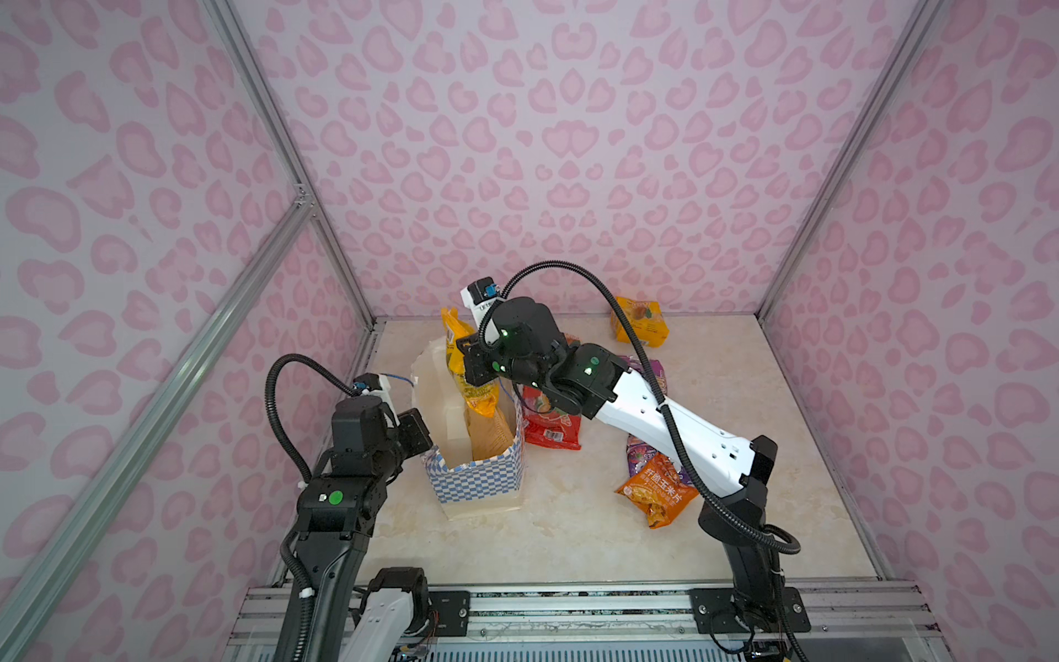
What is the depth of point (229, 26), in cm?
69.5
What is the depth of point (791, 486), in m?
0.909
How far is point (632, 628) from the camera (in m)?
0.738
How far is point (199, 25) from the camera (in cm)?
66.7
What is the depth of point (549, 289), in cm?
118.8
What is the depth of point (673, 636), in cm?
72.9
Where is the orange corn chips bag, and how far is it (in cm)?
(658, 488), 85.1 cm
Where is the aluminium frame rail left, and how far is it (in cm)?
(224, 15), 68.4 cm
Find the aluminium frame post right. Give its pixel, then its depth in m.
(926, 11), 0.700 m
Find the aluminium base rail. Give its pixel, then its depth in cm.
(668, 622), 74.5 cm
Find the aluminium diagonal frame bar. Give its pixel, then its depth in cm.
(138, 449), 53.2 cm
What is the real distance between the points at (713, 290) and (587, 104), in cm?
63.9
